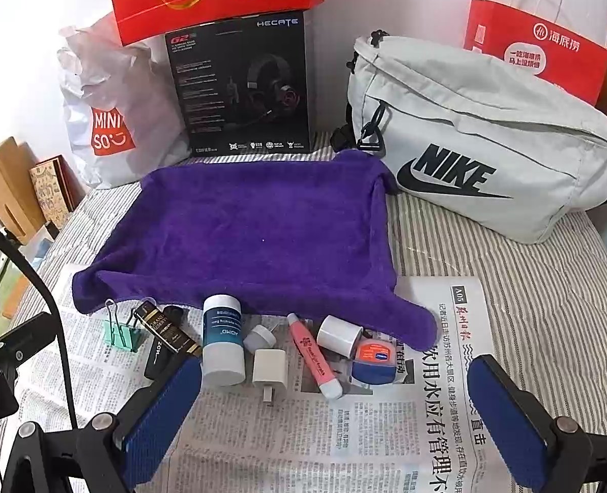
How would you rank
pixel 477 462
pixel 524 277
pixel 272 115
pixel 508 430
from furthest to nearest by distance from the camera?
1. pixel 272 115
2. pixel 524 277
3. pixel 477 462
4. pixel 508 430

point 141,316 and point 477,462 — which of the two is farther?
point 141,316

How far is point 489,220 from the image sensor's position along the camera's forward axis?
1.076 feet

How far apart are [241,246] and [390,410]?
9.14 inches

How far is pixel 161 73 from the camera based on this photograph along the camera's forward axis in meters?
0.42

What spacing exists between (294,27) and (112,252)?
0.36 m

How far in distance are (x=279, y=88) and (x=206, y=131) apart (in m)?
0.14

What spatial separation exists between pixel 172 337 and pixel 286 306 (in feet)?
0.36

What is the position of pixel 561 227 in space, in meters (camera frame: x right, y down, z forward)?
(0.370, -0.035, 0.338)

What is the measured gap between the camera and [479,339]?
0.798 feet

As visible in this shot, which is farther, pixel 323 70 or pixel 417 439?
pixel 323 70

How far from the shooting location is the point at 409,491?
0.17 meters

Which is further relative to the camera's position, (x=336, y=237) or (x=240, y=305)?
(x=336, y=237)

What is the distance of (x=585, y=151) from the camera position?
0.22 m

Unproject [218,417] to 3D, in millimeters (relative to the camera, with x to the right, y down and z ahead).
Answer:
(-73, 139, 225)

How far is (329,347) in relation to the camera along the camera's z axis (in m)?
0.25

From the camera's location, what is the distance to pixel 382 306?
0.25 meters

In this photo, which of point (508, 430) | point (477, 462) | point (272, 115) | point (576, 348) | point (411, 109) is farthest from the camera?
point (272, 115)

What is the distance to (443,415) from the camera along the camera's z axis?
0.671 feet

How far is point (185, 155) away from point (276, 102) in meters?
0.19

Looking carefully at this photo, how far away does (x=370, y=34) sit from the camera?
401 millimetres

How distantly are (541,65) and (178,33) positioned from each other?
0.51m

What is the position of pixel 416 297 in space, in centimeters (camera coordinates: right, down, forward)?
(10.8, 4.9, 28.3)
